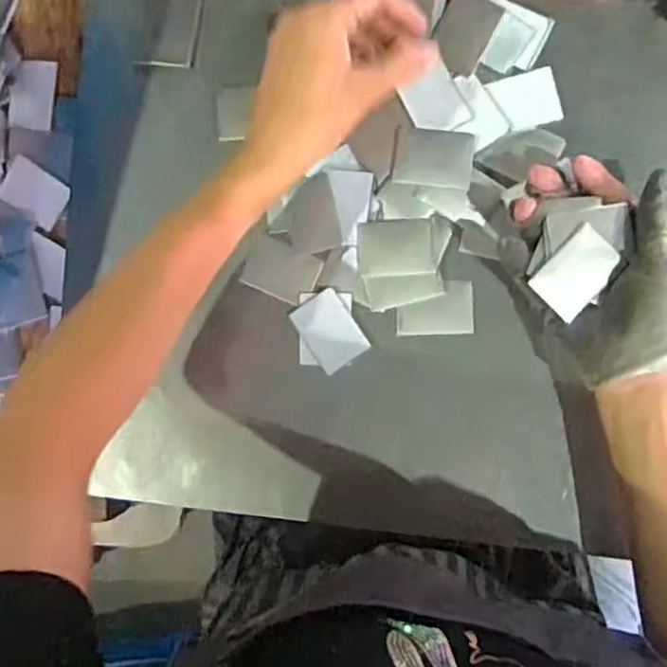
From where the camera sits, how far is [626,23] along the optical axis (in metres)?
0.45

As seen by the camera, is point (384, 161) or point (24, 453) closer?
point (24, 453)

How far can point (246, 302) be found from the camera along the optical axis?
47.5cm

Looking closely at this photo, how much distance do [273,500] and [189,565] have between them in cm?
23.1

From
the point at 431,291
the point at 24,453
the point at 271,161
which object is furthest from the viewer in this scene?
the point at 431,291

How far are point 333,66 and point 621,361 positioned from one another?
0.22m

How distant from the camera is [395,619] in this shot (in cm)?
31.1

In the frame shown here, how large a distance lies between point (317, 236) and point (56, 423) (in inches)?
8.05

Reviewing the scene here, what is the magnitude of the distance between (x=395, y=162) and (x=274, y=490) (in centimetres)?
22.7

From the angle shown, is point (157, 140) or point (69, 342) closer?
point (69, 342)

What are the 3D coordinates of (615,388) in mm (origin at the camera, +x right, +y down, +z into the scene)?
(155, 31, 393)

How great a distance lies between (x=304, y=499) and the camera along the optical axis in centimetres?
47.1

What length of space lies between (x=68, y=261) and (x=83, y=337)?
17.3cm

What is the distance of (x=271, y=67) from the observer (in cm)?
37.3

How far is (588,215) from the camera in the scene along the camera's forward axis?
16.22 inches

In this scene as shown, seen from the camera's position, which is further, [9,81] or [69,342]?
[9,81]

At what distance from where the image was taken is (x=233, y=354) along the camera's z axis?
1.576ft

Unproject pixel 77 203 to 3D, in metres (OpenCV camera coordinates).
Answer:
(-0.179, -0.091, 0.497)

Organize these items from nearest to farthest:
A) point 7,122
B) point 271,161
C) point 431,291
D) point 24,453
point 24,453, point 271,161, point 431,291, point 7,122

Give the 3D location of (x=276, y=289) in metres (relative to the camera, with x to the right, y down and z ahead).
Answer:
(-0.038, -0.029, 0.469)

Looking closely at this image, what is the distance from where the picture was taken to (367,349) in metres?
0.46

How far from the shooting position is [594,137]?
451 mm

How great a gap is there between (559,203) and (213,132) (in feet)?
0.77
